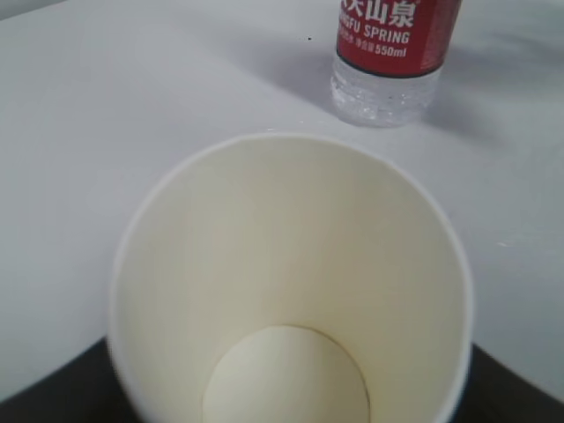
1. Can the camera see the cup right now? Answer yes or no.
yes
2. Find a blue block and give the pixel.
I can't see the blue block here.
